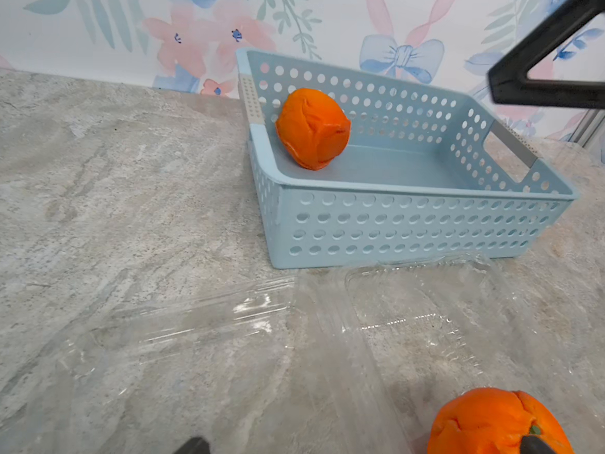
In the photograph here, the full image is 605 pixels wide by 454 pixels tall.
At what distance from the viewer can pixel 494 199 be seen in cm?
26.7

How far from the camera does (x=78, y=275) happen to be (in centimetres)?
25.3

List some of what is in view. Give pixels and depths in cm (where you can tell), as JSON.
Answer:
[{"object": "basket", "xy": [413, 227], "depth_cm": 26.9}, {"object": "clear container", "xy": [413, 308]}]

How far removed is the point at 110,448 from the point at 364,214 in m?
0.189

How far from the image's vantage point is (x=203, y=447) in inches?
3.71

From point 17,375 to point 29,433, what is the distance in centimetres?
3.2

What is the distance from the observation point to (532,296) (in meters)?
0.305

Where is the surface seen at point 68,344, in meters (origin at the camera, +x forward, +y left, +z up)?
(0.219, 0.127, -0.063)

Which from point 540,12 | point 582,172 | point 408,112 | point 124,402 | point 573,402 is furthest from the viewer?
point 582,172

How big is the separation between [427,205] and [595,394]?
0.663ft

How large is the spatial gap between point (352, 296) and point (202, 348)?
0.364 ft

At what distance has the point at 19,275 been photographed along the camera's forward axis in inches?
9.79

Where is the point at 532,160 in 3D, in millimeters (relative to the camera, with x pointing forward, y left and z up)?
(338, -247, 67)

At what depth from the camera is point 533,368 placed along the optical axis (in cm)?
24.5

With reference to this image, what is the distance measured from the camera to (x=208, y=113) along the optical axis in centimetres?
43.4

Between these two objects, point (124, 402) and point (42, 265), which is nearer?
point (124, 402)

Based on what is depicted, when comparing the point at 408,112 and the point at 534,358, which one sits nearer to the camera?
the point at 534,358

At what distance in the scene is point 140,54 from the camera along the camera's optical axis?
463 mm
